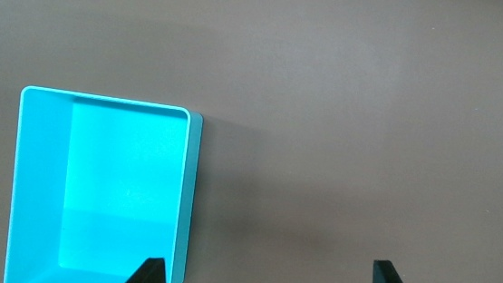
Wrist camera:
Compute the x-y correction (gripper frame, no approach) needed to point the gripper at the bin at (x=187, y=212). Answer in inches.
left: 6.4 inches and down: 3.9 inches
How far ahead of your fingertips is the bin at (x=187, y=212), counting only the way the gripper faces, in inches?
roughly 15.7 inches
